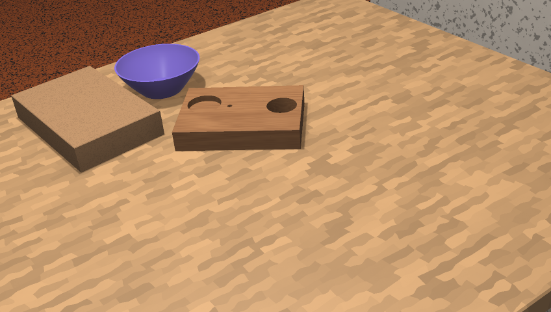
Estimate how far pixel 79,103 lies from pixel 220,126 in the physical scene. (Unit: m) 0.21 m
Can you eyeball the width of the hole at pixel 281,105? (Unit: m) 0.04 m
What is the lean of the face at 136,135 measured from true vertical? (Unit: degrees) 0 deg
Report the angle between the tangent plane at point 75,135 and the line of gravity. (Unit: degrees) 90 deg
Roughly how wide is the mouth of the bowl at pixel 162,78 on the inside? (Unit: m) 0.12 m
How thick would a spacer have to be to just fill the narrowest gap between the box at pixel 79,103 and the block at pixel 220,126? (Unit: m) 0.02 m
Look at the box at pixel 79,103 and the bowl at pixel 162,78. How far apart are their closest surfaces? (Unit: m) 0.01 m
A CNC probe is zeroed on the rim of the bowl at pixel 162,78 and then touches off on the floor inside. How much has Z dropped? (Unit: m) 0.04 m
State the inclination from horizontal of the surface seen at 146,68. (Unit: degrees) 52 deg
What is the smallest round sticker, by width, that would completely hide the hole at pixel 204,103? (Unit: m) 0.05 m
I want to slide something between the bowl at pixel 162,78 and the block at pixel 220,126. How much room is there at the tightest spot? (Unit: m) 0.02 m
